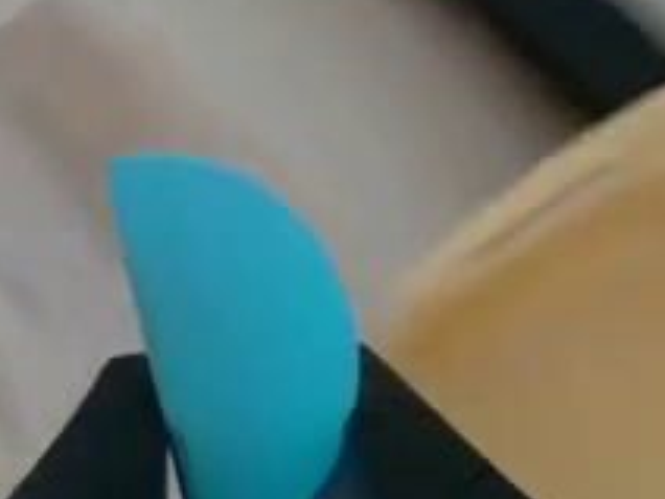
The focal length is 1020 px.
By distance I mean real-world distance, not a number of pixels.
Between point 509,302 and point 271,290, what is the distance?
135mm

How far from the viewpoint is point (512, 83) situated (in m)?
0.257

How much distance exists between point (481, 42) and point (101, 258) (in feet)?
0.350

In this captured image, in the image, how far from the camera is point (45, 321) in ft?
0.747

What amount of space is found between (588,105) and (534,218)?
0.075 meters

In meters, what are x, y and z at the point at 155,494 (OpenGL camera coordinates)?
(-0.013, -0.018, -0.075)

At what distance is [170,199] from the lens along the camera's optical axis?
10.2 centimetres

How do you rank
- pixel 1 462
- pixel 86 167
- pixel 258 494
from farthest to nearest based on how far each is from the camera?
pixel 86 167 > pixel 1 462 > pixel 258 494

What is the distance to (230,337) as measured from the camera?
9.5 cm

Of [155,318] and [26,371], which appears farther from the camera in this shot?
[26,371]

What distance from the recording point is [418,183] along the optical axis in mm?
247

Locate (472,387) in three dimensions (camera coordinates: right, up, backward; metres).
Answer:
(0.028, -0.029, -0.228)

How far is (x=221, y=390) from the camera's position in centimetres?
9.2

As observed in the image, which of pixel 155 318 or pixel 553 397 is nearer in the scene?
pixel 155 318

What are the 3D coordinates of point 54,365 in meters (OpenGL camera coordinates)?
(-0.063, -0.027, -0.225)

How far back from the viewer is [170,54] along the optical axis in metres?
0.253

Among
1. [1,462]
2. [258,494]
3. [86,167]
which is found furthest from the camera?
[86,167]

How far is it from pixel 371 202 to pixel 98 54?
0.078 metres

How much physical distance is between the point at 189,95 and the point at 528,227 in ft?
0.321

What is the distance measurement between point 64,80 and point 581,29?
0.122 meters

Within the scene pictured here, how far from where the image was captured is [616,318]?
23.5 cm

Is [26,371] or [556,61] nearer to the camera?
[26,371]

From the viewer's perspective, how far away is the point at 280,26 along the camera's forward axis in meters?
0.258
